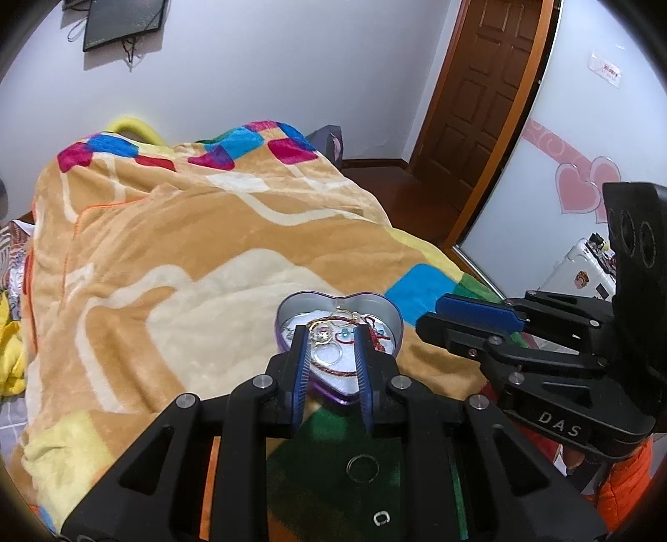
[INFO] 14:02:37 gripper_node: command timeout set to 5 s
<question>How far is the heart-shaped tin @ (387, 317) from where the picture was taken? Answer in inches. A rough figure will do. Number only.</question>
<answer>8</answer>
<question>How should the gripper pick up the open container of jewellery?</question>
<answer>Grip it gently by its sides and keep it level so the jewellery doesn't spill out.</answer>
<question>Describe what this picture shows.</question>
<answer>A black gripper reaches towards an open container of jewellery on a colourful blanket, with a door and pale walls in the background.</answer>
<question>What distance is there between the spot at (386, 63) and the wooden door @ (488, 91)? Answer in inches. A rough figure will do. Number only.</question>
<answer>29</answer>
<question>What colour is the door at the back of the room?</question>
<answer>The door is brown.</answer>
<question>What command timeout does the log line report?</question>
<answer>5 s</answer>
